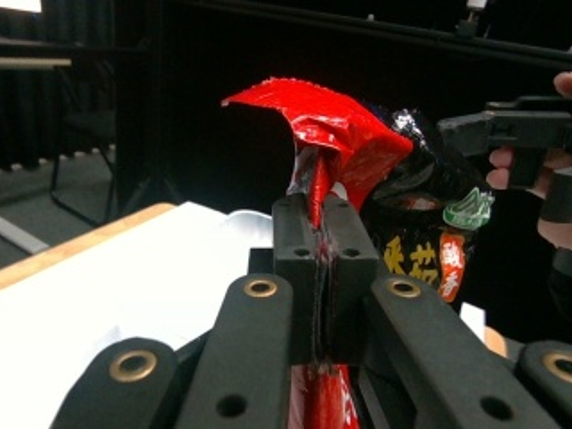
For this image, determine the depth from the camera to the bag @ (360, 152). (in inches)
Approximately 4.1 in
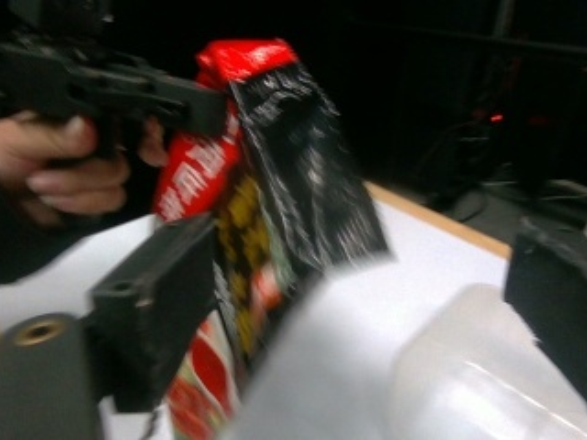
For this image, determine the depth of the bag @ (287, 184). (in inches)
Approximately 6.8 in
